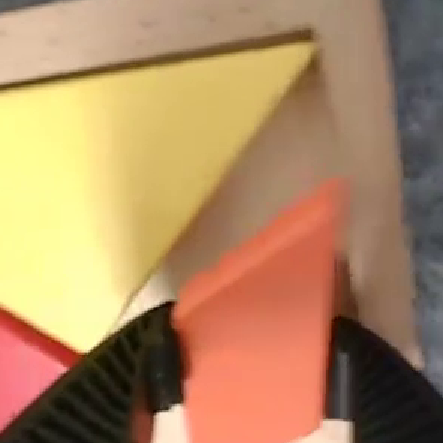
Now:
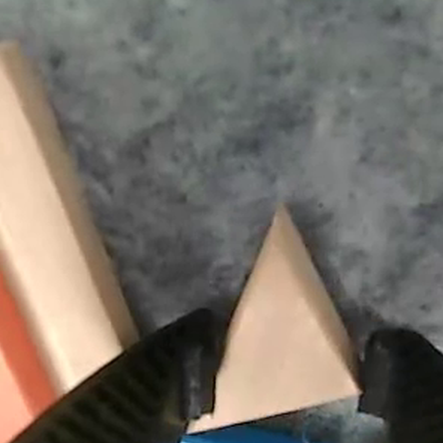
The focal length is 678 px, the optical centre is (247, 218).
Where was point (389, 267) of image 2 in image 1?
out of view
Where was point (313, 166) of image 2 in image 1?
out of view
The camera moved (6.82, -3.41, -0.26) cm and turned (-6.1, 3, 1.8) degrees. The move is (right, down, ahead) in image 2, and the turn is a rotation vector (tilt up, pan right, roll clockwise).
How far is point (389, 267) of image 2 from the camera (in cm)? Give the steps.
In image 1: out of view, so can't triangulate
Estimated depth ≈ 11.9 cm
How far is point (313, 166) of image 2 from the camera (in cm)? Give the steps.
In image 1: out of view, so can't triangulate
Estimated depth ≈ 11.0 cm
